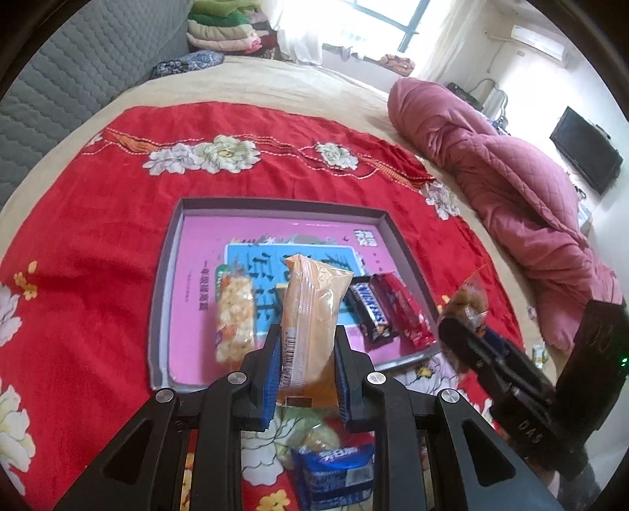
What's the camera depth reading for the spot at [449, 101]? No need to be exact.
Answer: 534 millimeters
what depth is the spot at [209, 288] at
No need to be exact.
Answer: 238 millimeters
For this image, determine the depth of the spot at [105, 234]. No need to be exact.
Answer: 217 millimeters
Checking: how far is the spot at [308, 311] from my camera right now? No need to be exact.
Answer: 108 millimeters
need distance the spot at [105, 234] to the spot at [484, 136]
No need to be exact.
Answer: 895 millimeters
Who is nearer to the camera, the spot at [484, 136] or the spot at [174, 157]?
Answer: the spot at [174, 157]
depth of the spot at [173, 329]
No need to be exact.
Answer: 200 millimeters
